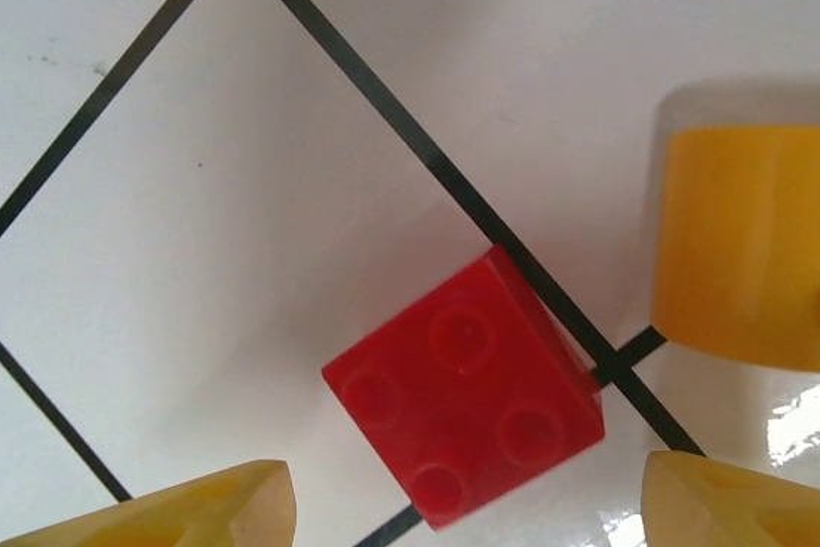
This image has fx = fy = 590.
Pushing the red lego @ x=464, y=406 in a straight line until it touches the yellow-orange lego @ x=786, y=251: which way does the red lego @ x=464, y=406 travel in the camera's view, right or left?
right
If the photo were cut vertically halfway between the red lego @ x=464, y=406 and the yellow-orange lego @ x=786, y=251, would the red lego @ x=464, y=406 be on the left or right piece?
left
